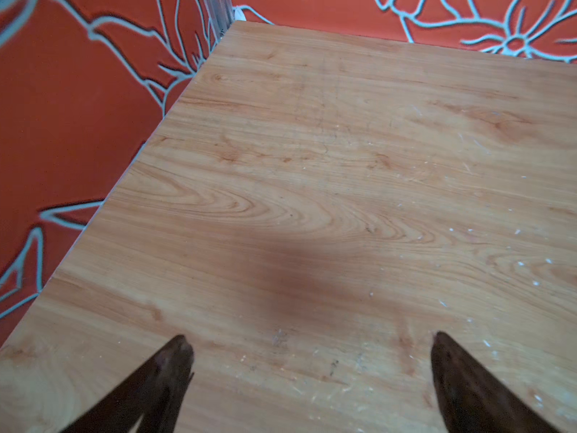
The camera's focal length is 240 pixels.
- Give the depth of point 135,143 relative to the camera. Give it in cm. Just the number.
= 36.0
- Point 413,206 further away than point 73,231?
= no
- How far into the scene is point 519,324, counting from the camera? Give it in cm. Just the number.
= 19.1
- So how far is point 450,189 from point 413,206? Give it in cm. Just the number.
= 4.8
